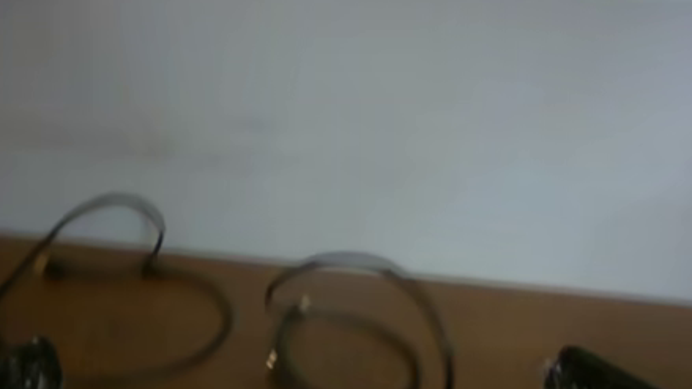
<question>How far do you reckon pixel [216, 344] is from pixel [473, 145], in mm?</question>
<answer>About 365 millimetres.</answer>
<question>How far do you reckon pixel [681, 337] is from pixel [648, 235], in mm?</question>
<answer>About 128 millimetres.</answer>
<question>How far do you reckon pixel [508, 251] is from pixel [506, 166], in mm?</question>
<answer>About 113 millimetres.</answer>
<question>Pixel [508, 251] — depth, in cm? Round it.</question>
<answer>About 66 centimetres.</answer>
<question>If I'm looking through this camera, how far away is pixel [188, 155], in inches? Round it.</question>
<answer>About 24 inches.</answer>
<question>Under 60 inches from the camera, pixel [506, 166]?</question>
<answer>Yep.</answer>
